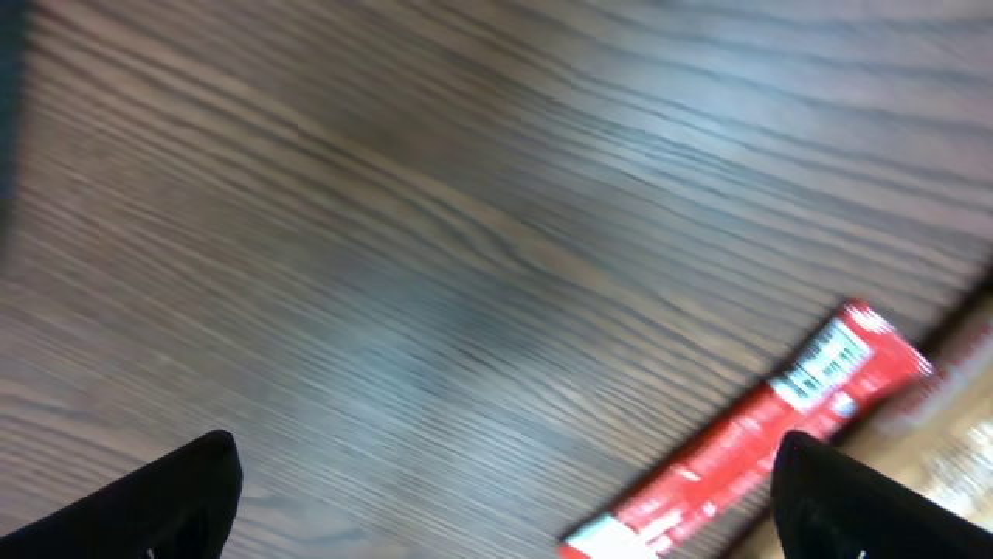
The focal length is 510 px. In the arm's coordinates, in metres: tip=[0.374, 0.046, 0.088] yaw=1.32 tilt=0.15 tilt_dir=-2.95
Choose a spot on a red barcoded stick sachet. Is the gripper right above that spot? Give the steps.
Red barcoded stick sachet: at (857, 364)
Going straight down, the gripper lands at: (512, 290)
Gap right in the image ≈ 0.124 m
Gap up in the image ≈ -0.022 m
Image right, in the arm's axes = (cos(yaw), sin(yaw)) = (cos(1.32), sin(1.32)) = (0.248, 0.969)
Image up, in the arm's axes = (-sin(yaw), cos(yaw)) = (-0.969, 0.248)
Move = gap right × image right + gap up × image up = 0.124 × (0.248, 0.969) + (-0.022) × (-0.969, 0.248) = (0.052, 0.115) m
Target = tip + move = (0.374, 0.046) + (0.052, 0.115) = (0.426, 0.161) m
Distance to move = √(0.052² + 0.115²) = 0.126 m
Lined up (within 0.02 m)? 0.126 ≥ 0.02, so no
